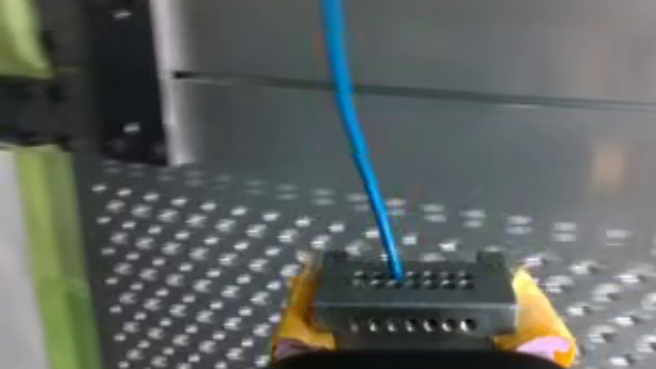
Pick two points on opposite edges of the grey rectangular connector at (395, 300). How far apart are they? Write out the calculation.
Real size ≈ 4.0 cm
Opposite edges: (314, 300), (514, 300)
Size in the image = 514 − 314 = 200 px
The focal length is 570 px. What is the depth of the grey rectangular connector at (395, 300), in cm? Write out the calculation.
Distance = focal length × real size / size in the image = 570 × 4.0 / 200 = 11.4 cm
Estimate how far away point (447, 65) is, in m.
0.248
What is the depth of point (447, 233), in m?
0.269
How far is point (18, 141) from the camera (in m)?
0.358
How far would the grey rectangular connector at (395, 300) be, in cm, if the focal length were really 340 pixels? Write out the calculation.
Distance = focal length × real size / size in the image = 340 × 4.0 / 200 = 6.8 cm
